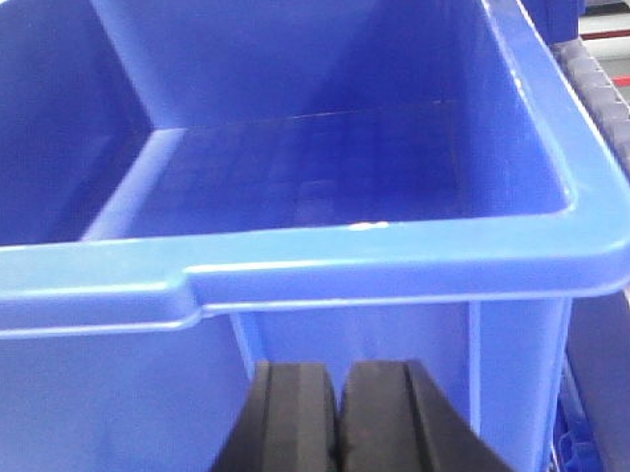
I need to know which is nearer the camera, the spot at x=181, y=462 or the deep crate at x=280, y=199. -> The spot at x=181, y=462, it seems.
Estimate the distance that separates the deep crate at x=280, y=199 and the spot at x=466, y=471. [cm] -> Best guess: 44.4 centimeters.
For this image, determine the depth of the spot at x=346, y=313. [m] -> It's roughly 0.181 meters from the lens.
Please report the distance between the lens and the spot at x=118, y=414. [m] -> It's roughly 0.217 meters from the lens.
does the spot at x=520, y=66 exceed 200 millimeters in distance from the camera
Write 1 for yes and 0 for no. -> 1
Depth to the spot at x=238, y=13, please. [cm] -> 59.6 centimeters from the camera.
